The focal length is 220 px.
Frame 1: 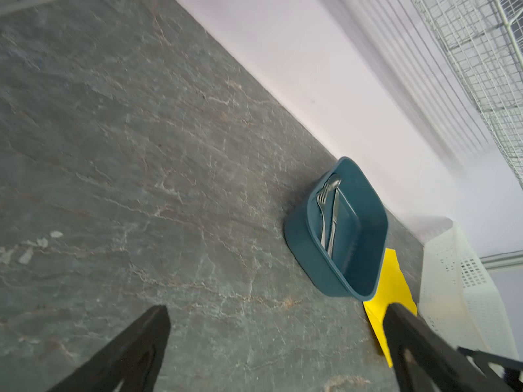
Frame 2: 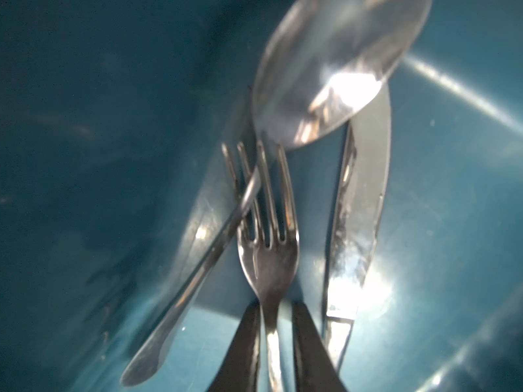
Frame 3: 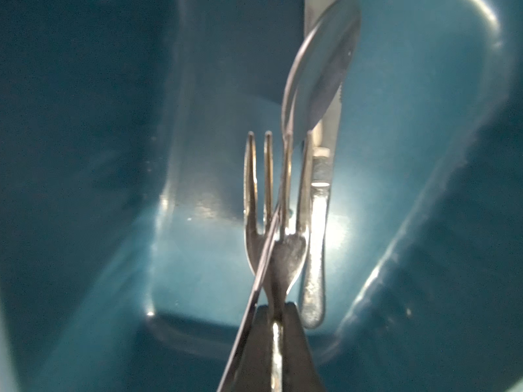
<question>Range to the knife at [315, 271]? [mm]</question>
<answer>134 millimeters</answer>
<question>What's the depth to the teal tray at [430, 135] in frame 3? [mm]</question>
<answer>103 millimeters</answer>
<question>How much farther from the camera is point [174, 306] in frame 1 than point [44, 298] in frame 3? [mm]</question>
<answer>147 millimeters</answer>
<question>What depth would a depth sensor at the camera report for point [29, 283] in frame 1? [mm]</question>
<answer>172 millimeters</answer>
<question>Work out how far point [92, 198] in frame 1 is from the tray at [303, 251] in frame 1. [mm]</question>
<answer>251 millimeters</answer>
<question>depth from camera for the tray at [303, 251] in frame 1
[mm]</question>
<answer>313 millimeters</answer>
